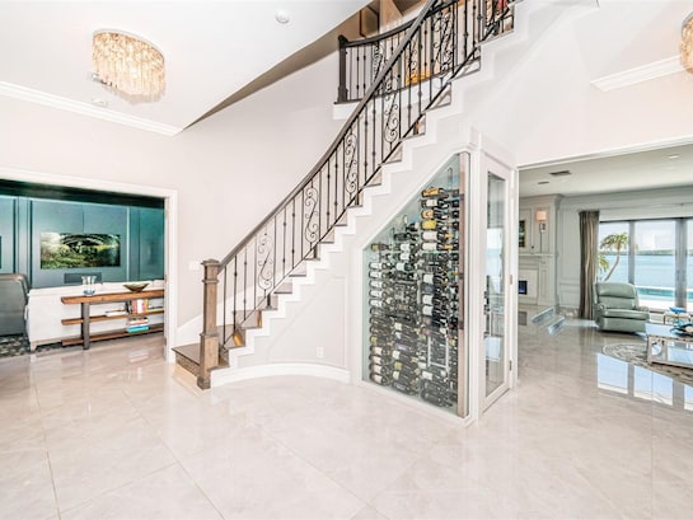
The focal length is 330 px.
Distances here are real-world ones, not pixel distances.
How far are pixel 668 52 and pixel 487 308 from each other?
236cm

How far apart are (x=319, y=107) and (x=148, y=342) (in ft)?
14.8

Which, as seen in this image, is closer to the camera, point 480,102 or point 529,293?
point 480,102

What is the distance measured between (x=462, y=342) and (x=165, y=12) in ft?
10.2

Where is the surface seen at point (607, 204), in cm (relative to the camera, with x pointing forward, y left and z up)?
(710, -580, 124)

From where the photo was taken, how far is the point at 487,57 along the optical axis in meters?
2.39

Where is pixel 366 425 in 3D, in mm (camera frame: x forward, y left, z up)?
(2596, -168, -1311)

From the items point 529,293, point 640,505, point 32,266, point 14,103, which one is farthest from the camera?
point 529,293

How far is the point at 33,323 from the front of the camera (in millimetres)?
4581

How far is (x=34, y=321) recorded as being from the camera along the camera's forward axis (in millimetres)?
4588

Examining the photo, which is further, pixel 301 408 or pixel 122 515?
pixel 301 408

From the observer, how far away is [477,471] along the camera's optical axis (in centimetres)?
202

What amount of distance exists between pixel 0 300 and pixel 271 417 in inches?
226

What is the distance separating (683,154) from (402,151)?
13.5 ft

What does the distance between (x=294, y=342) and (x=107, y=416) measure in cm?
171

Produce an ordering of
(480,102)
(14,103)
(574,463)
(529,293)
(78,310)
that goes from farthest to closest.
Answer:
(529,293)
(78,310)
(14,103)
(480,102)
(574,463)

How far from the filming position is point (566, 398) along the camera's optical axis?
303cm

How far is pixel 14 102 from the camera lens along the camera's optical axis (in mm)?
3224

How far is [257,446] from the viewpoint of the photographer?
91.5 inches

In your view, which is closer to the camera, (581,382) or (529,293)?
(581,382)

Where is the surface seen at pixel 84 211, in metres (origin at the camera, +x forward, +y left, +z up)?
(7.07, 5.49, 1.02)

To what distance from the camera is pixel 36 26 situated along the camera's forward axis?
228cm

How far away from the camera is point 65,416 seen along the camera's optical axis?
9.26ft
